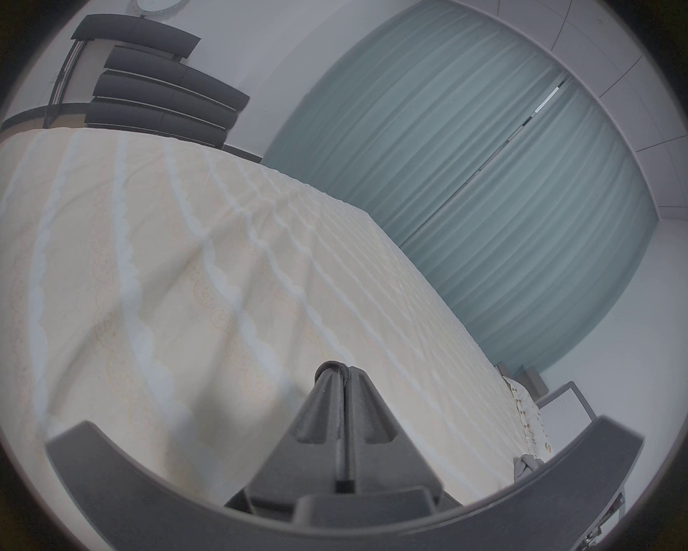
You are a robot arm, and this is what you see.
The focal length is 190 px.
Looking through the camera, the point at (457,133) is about 0.958 m away.
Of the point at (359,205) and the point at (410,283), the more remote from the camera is the point at (359,205).
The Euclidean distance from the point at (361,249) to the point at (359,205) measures 0.986 m.
